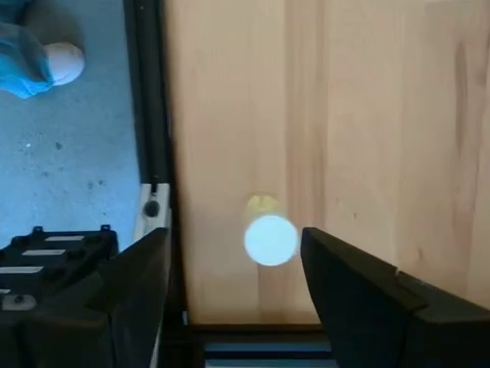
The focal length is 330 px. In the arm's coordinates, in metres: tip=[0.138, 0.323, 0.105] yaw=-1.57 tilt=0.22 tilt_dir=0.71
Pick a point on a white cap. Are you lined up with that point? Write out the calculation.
White cap: at (272, 234)
Where the gripper would land: (253, 173)
Gap right in the picture ≈ 0.011 m
Gap up in the picture ≈ -0.018 m
Picture right, in the arm's axes = (cos(yaw), sin(yaw)) = (cos(-1.57), sin(-1.57)) = (0.001, -1.000)
Picture up, in the arm's axes = (-sin(yaw), cos(yaw)) = (1.000, 0.001)
Move = gap right · picture right + gap up · picture up = 0.011 · (0.001, -1.000) + (-0.018) · (1.000, 0.001) = (-0.018, -0.011) m
Target = tip + move = (0.138, 0.323) + (-0.018, -0.011) = (0.120, 0.312) m
Length of the move = √((-0.018)² + (-0.011)²) = 0.021 m
Lined up (within 0.02 m)? 0.021 ≥ 0.02, so no
